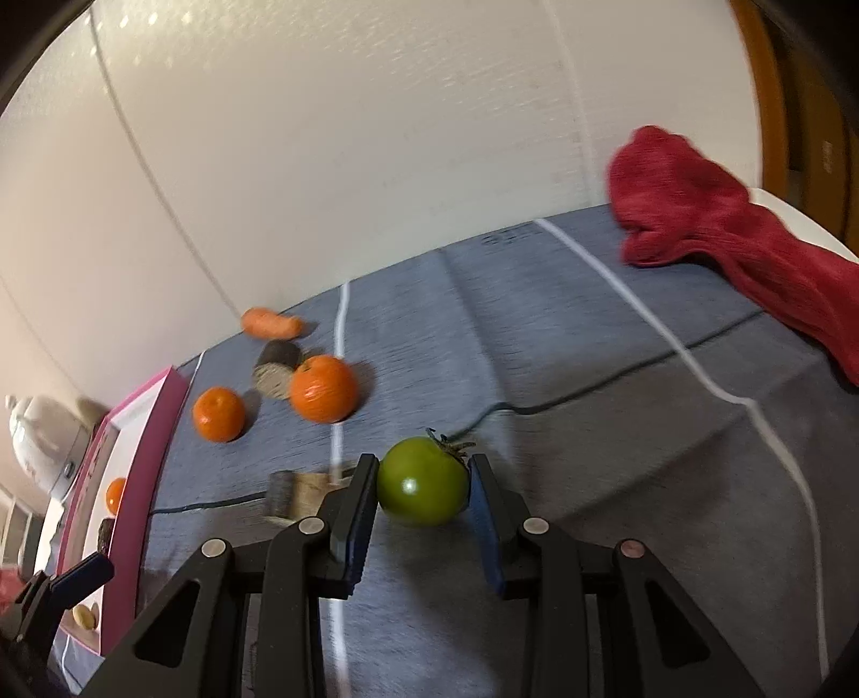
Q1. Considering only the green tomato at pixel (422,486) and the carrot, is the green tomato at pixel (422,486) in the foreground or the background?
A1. the foreground

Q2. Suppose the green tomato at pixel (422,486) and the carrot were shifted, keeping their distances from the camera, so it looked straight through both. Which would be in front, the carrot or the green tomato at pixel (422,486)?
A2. the green tomato

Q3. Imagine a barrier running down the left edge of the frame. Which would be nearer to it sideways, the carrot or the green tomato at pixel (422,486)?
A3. the carrot

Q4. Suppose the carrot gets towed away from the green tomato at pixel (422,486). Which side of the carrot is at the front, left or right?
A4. left

